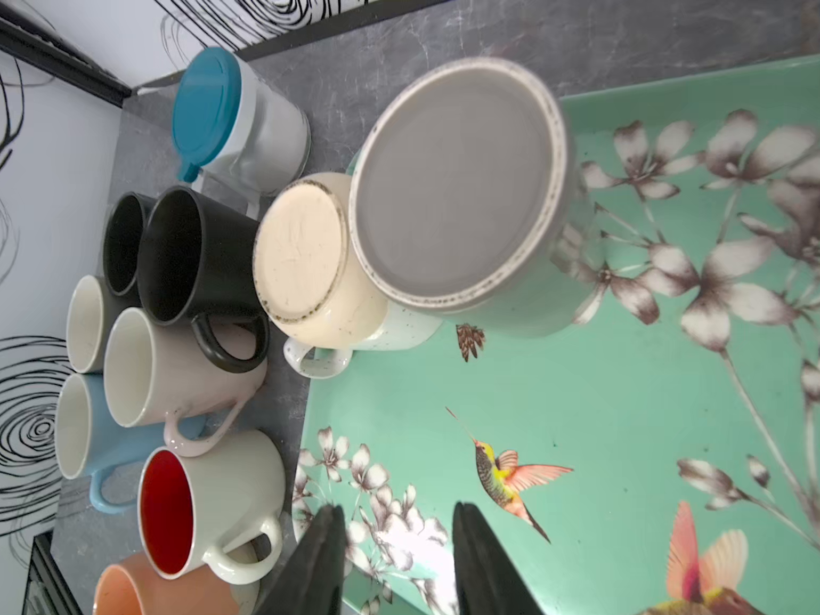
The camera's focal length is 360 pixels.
Operator: Which way does the speckled cream mug at pixel (318, 294) slide in the picture if it's pulled away from the blue mug at pixel (97, 445), right or left?
Robot: right
Operator: If a sensor reports each object's distance from the lens in meters, which reading would be higher, the speckled cream mug at pixel (318, 294) or the blue mug at pixel (97, 445)?
Robot: the blue mug
Operator: If image x increased to the left instead, would the x of the blue mug at pixel (97, 445) minus the x of the speckled cream mug at pixel (318, 294) be negative or positive?
Robot: positive
Operator: If the photo is trimmed a little at a time from the bottom, which of the handle at pixel (233, 571) or the speckled cream mug at pixel (318, 294) gets cut off first?
Robot: the handle
Operator: If the blue mug at pixel (97, 445) were picked up and set down right beside the speckled cream mug at pixel (318, 294), would it have moved mostly away from the camera or toward the camera?
Robot: toward the camera
